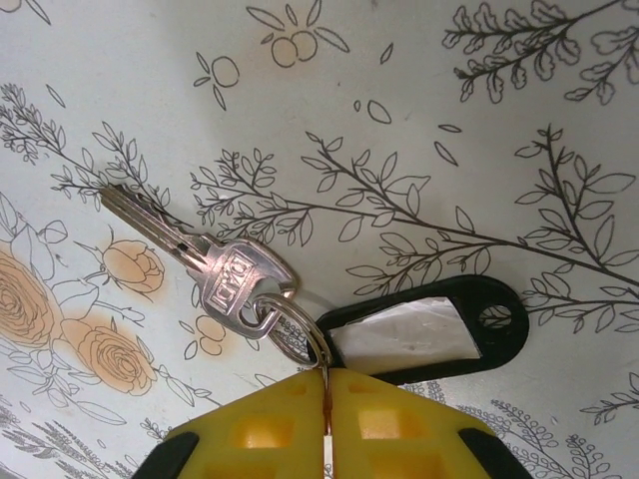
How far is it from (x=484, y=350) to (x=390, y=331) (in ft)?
0.07

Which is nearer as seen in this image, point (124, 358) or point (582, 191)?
point (582, 191)

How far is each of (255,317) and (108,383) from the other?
0.225 feet

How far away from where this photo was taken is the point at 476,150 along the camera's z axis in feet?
0.23

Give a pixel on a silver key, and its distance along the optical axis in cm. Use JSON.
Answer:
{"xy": [236, 274], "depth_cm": 9.4}

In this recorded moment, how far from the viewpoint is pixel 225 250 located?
0.09m

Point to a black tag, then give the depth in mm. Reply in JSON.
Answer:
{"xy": [418, 328], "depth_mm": 86}

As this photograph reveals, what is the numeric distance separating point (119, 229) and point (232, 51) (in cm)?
5.4

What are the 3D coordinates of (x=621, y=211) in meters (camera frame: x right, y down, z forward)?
(0.051, -0.005, 0.066)

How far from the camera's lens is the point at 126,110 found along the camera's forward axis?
0.08 metres

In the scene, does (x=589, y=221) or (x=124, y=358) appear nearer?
(x=589, y=221)

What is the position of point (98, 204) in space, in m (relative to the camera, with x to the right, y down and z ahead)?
(-0.056, -0.009, 0.097)

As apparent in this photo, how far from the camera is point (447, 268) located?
0.259 ft

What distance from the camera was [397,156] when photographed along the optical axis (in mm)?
73

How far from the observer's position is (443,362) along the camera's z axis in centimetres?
8.7

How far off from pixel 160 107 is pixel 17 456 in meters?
0.18

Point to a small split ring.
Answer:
(300, 328)

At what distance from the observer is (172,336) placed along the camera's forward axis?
0.361 feet

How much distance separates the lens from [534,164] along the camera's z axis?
0.219 ft

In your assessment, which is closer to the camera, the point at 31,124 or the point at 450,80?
the point at 450,80
